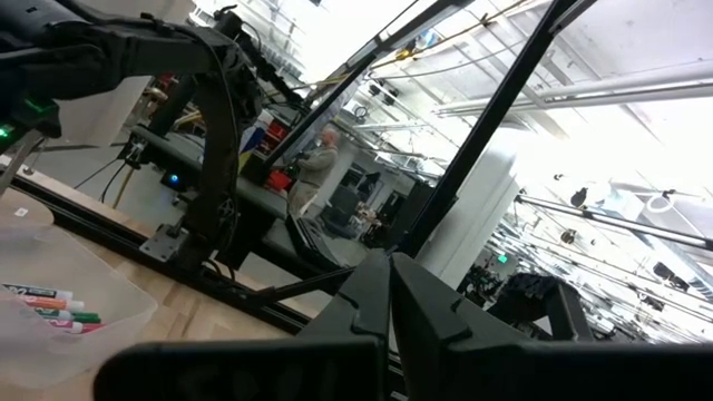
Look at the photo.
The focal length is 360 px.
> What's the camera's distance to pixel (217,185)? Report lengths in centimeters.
59.1 cm
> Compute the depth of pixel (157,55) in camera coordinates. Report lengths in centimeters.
31.4 cm
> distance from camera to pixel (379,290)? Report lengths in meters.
0.078 m
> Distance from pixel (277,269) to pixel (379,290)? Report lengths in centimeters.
101.6 cm
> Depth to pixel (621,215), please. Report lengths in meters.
4.158 m
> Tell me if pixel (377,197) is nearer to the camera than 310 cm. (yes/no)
No
